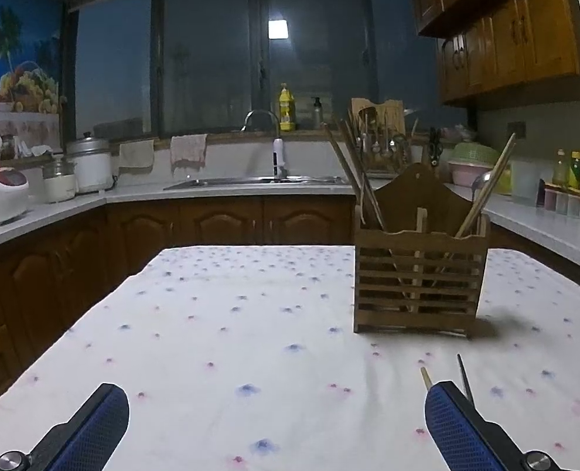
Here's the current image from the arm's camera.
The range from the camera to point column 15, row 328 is 34 in.
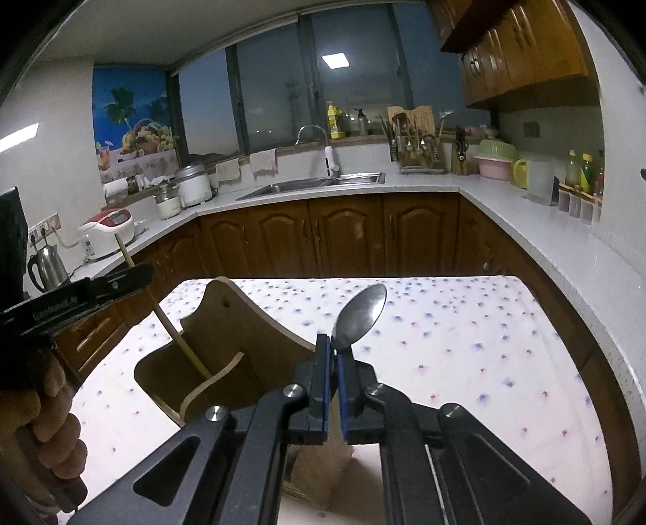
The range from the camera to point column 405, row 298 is 16 in.
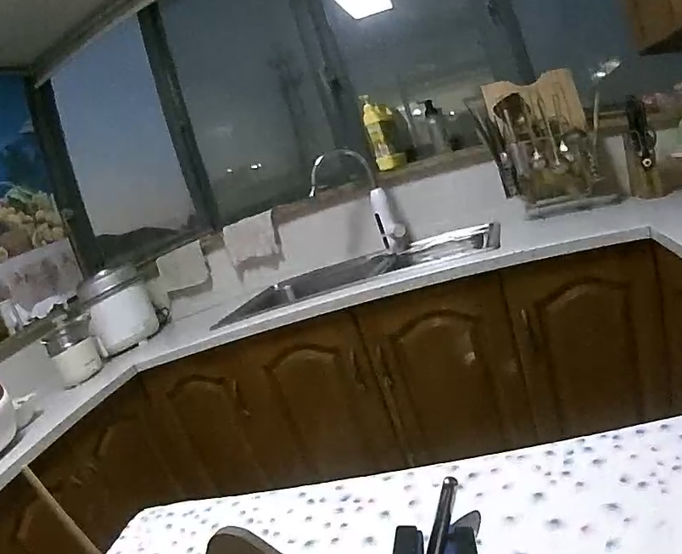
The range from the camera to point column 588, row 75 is 62 in.
